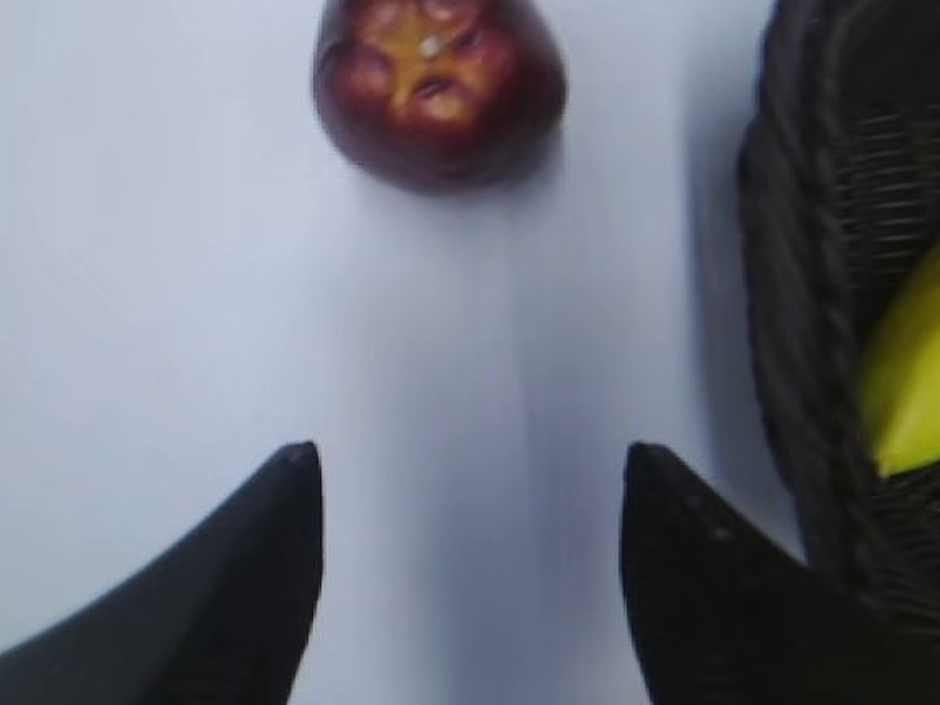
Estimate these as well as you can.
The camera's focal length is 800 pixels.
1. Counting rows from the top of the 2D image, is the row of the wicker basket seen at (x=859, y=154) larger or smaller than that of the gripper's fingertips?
The row number is smaller for the wicker basket seen at (x=859, y=154).
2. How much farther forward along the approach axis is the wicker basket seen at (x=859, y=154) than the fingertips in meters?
0.156 m ahead.
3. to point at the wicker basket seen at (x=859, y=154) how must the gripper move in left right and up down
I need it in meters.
About 0.124 m to the right and 0.023 m up.
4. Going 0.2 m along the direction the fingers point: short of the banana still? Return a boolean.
false
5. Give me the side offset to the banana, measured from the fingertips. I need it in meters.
For the banana: 0.136 m to the right.
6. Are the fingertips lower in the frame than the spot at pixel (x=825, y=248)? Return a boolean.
True.
